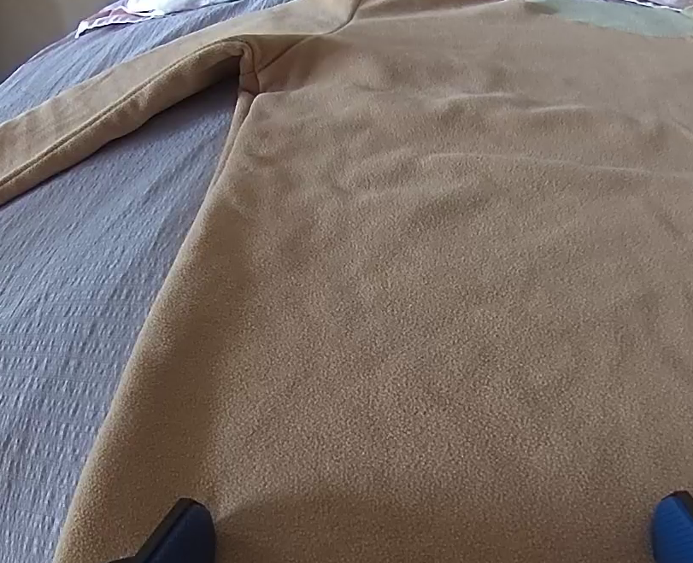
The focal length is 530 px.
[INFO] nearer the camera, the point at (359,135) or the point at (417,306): point at (417,306)
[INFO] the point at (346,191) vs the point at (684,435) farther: point at (346,191)
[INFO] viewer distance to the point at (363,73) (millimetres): 241
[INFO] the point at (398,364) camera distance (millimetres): 133
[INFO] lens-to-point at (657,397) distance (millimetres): 114
